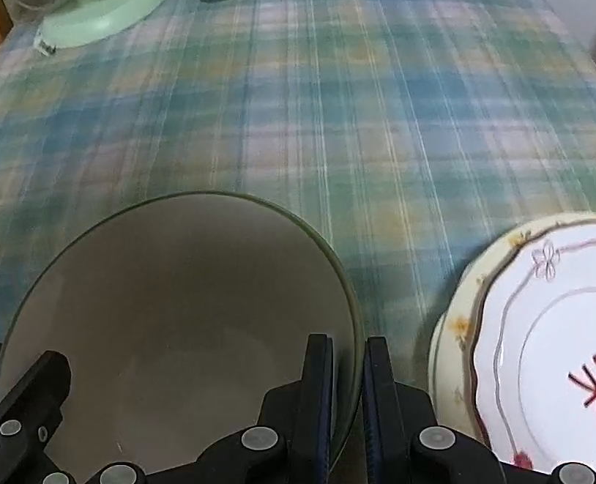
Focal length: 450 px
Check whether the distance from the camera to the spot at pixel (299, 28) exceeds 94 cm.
nope

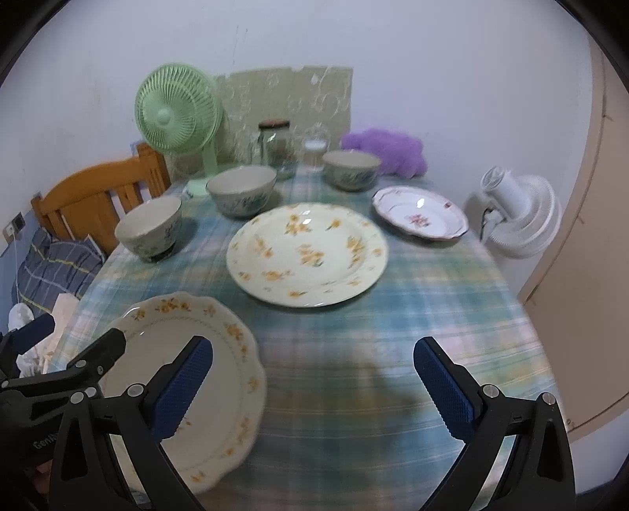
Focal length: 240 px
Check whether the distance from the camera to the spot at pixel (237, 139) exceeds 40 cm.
yep

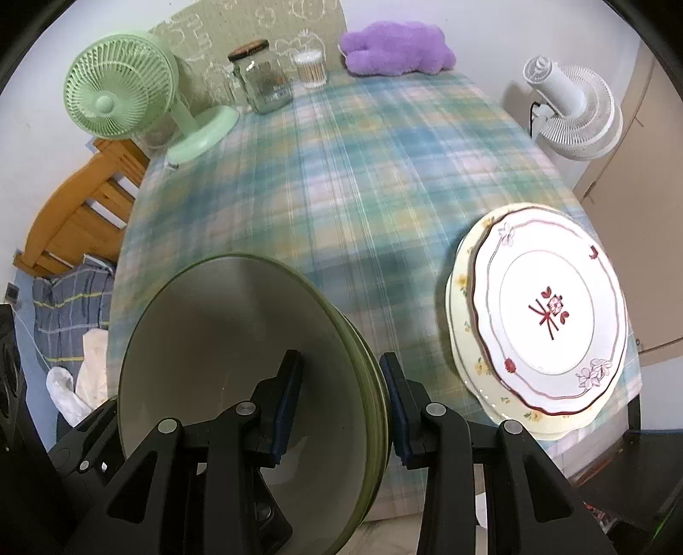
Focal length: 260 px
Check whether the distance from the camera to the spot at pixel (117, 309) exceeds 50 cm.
nope

